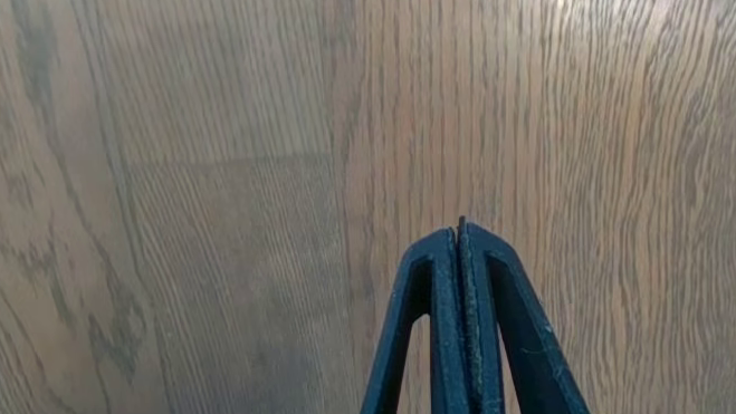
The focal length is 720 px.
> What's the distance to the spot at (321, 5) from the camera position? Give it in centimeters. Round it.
42 centimeters
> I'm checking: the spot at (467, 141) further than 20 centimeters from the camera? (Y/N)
Y
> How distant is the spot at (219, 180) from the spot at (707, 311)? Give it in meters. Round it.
0.32 meters
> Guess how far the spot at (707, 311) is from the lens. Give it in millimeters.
445 millimeters
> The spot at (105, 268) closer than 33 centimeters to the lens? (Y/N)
N
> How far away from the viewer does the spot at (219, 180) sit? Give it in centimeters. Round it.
44 centimeters
